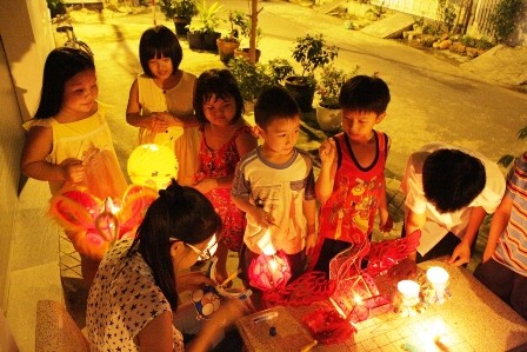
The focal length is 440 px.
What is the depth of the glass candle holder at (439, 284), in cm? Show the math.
Edges: (430, 266), (443, 301)
True size: about 20.5 cm
Size in the image = sqrt((443 - 430)^2 + (301 - 266)^2) = 37 px
Distance = focal length * true size / size in the image = 440 * 20.5 / 37 = 243.8 cm
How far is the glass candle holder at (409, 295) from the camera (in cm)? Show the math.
Edges: (408, 279), (408, 306)
True size: about 14.3 cm
Size in the image = 306 - 279 = 27 px
Distance = focal length * true size / size in the image = 440 * 14.3 / 27 = 233.0 cm
